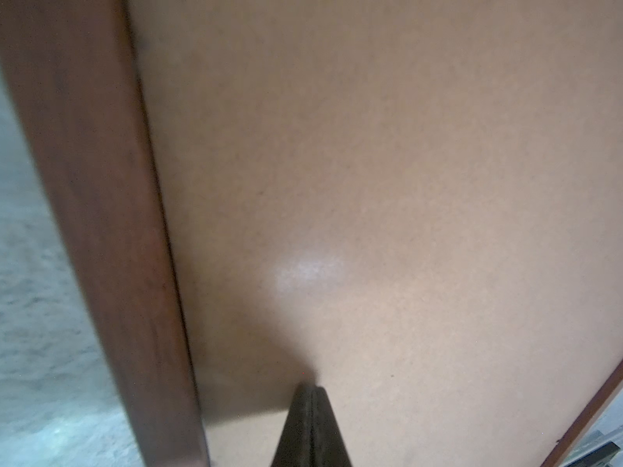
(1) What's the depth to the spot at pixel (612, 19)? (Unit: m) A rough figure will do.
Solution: 0.08 m.
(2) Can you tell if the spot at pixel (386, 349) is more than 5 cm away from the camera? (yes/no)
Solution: Yes.
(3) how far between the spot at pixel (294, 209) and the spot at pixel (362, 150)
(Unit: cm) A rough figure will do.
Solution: 2 cm.
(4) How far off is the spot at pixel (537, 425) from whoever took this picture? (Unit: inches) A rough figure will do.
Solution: 7 in.
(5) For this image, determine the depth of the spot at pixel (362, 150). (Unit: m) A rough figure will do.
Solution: 0.06 m.
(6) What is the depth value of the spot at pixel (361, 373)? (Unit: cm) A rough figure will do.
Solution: 9 cm.
